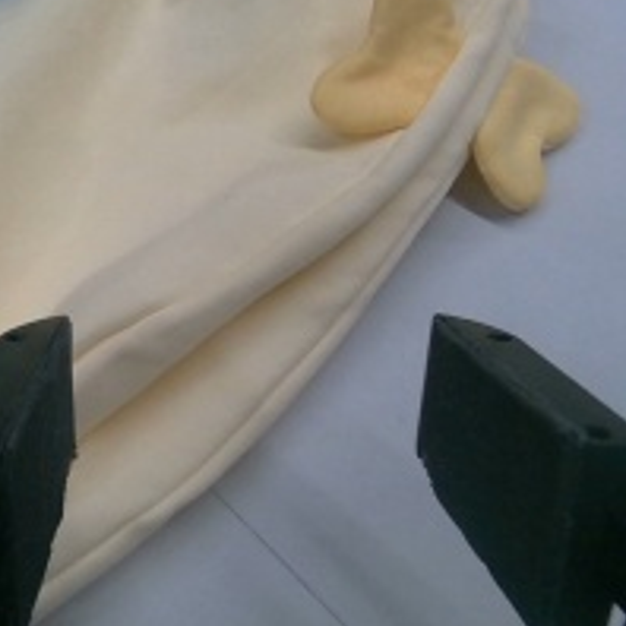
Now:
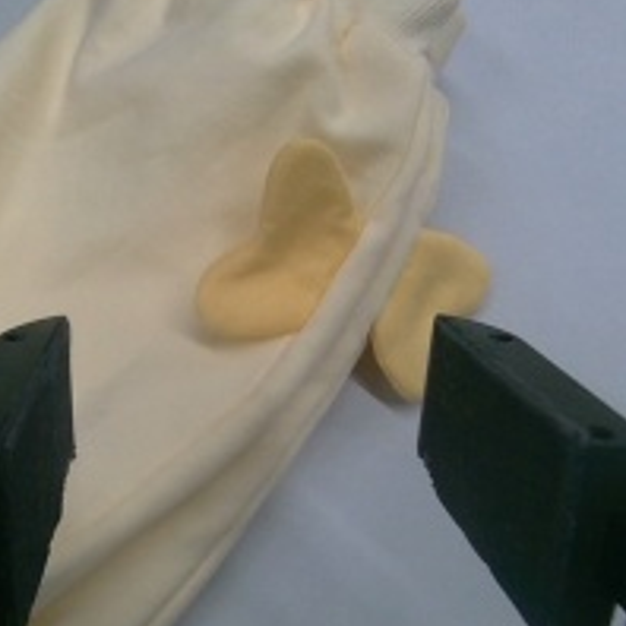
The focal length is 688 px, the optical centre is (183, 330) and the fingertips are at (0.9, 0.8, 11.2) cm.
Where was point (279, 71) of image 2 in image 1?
out of view
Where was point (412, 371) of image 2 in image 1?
[512, 180]
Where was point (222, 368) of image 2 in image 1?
[331, 163]
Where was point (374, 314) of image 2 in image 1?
[476, 122]
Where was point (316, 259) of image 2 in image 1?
[422, 64]
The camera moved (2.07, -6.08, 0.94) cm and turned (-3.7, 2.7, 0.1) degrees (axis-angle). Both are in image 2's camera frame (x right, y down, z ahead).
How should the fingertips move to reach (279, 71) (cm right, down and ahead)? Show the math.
Match in image 1: out of view, so can't triangulate
Depth by eye ≈ 18.5 cm
Right of the camera = (x − centre x) × depth ÷ focal length = (279 − 183) × 18.5 ÷ 688 = 2.6 cm
Down from the camera = (y − centre y) × depth ÷ focal length = (71 − 330) × 18.5 ÷ 688 = -7.0 cm
Offset = (right, down, depth) − fingertips = (2.6, -7.0, 18.5) − (0.9, 0.8, 11.2) = (1.7, -7.8, 7.3) cm
Would closing now pinch that exact spot? no
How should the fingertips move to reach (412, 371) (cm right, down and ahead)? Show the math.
Match in image 1: (512, 180)
Lens distortion: small
Corrected for the turn = (512, 180) rotated by (3.7, -2.7, -0.1) degrees = (478, 136)
Disparity in y = 136 − 371 = -235 px
Pixels from centre = 136 − 330 = -194 px
Depth = (focal length × move down − pixels from centre × move ahead) ÷ disparity = (688 × (-6.08) − (-194) × 0.94) ÷ (-235) = (-4183.04 − (-182.36)) ÷ (-235) = -4000.68 ÷ (-235) = 17.0 cm
Right of the camera = (x − centre x) × depth ÷ focal length = (412 − 183) × 17.0 ÷ 688 = 5.7 cm
Down from the camera = (y − centre y) × depth ÷ focal length = (371 − 330) × 17.0 ÷ 688 = 1.0 cm
Offset = (right, down, depth) − fingertips = (5.7, 1.0, 17.0) − (0.9, 0.8, 11.2) = (4.8, 0.2, 5.8) cm
Would closing now pinch that exact spot? no
